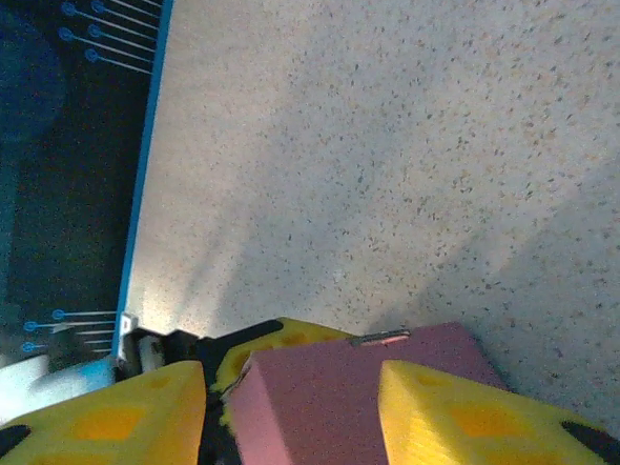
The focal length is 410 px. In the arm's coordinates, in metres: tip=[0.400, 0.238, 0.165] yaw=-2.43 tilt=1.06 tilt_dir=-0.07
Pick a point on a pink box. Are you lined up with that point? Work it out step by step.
Pink box: pixel (326, 403)
Going straight down, the gripper lands at: (554, 343)
Error right in the image ≈ -0.031 m
Error up in the image ≈ -0.015 m
Image right, in the arm's axes = (cos(yaw), sin(yaw)) = (cos(-2.43), sin(-2.43)) = (-0.757, -0.653)
Image up, in the arm's axes = (-sin(yaw), cos(yaw)) = (0.653, -0.757)
Move = error right × image right + error up × image up = -0.031 × (-0.757, -0.653) + (-0.015) × (0.653, -0.757) = (0.014, 0.032) m
Goal = tip + move = (0.400, 0.238) + (0.014, 0.032) = (0.414, 0.270) m
Distance to move = √(0.014² + 0.032²) = 0.035 m
Lined up (within 0.02 m)? 0.035 ≥ 0.02, so no
